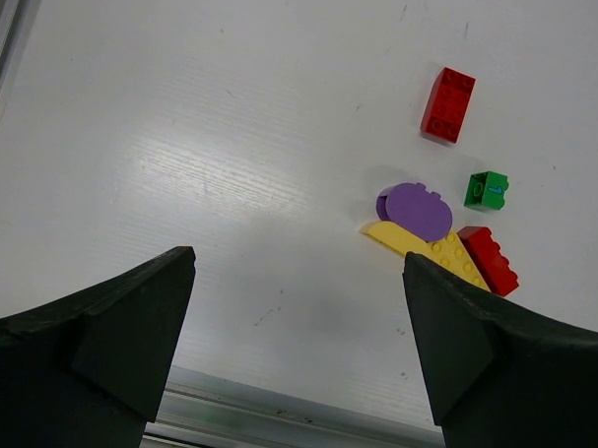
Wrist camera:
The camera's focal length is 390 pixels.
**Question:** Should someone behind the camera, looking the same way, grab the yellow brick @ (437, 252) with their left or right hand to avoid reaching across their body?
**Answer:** Right

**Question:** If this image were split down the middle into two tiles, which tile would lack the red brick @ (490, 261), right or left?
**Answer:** Left

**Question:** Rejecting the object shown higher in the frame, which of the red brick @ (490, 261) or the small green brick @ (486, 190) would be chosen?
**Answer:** The red brick

